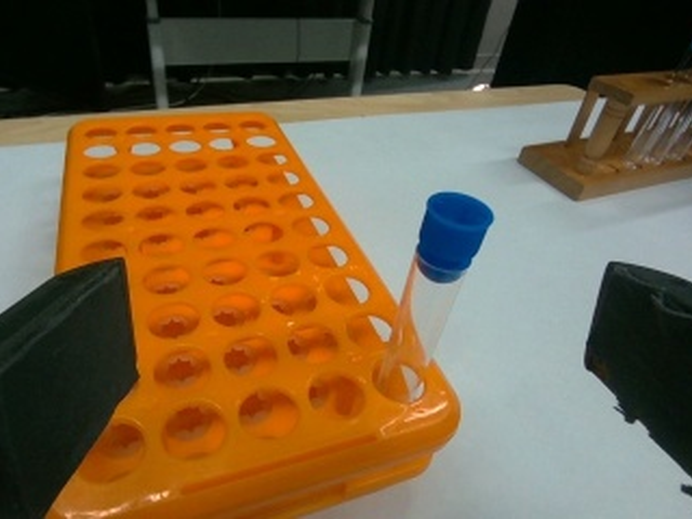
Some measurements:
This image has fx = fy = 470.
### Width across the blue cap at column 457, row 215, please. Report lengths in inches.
0.6 inches

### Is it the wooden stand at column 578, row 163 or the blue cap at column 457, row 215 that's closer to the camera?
the blue cap

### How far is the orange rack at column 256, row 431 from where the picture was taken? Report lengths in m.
0.142 meters

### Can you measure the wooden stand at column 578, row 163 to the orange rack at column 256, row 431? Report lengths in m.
0.345 meters

